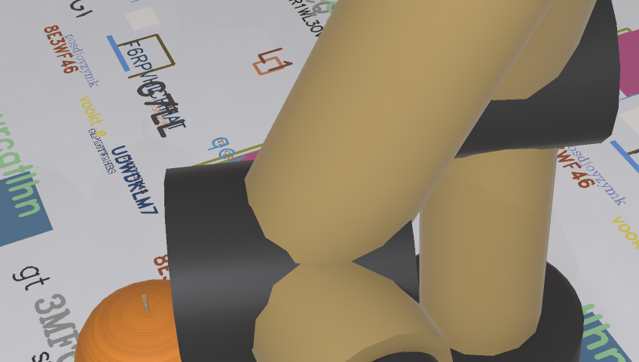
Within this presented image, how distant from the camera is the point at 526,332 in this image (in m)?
0.666

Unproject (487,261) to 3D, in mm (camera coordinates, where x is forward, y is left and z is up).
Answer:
(618, -80, -38)

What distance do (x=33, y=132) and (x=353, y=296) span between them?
45.7 cm

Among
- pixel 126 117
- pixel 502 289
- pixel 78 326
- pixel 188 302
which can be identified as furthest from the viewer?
pixel 126 117

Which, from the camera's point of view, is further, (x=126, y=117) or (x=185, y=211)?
(x=126, y=117)

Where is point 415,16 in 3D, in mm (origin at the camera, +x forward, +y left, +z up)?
(414, -30, 52)

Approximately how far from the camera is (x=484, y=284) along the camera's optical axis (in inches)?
24.77

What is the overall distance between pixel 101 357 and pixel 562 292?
0.799ft

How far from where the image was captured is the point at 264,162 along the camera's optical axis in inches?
18.70

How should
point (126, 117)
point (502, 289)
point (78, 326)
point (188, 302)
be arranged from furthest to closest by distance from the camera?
point (126, 117)
point (78, 326)
point (502, 289)
point (188, 302)

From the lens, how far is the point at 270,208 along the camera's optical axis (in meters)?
0.471

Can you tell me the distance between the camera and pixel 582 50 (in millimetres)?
537

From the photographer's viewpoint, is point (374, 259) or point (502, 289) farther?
point (502, 289)

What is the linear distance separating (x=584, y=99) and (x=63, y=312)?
345 mm

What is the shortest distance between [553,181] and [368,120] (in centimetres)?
20.3

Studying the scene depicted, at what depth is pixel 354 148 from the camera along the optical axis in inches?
17.46

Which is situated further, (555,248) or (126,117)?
(126,117)

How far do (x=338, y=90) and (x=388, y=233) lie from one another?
6.1 cm

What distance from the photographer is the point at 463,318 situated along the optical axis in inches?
25.54

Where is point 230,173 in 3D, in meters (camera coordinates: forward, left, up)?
(0.496, 0.034, 0.003)

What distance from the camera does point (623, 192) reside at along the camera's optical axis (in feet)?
2.615

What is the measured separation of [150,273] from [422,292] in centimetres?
18.0

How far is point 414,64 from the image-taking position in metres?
0.421
